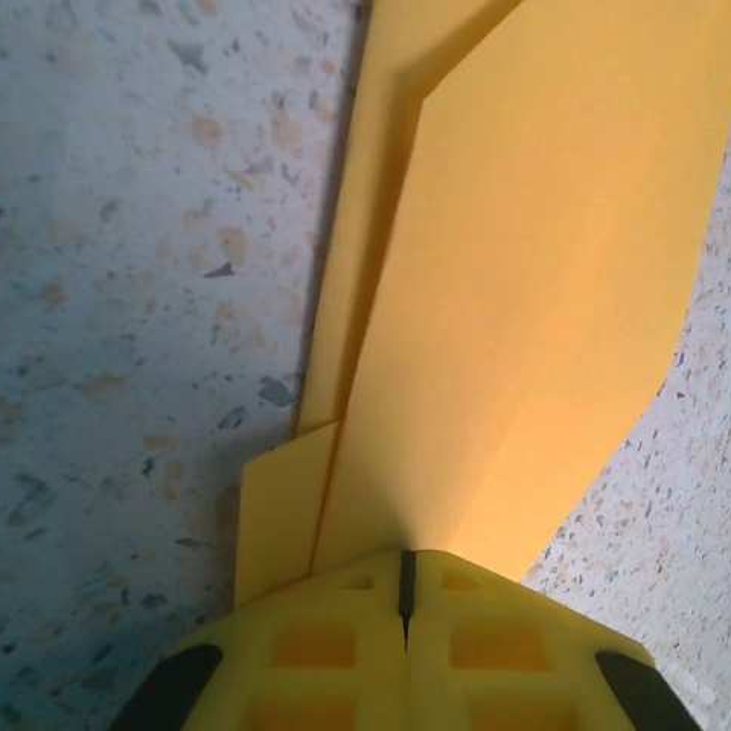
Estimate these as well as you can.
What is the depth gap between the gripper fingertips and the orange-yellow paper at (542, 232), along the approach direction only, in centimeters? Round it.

About 2 centimeters.

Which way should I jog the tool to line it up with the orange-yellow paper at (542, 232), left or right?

Right.

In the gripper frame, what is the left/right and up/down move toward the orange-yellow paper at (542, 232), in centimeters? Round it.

Right by 2 centimeters, then up by 5 centimeters.

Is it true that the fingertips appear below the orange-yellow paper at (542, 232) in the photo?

Yes.

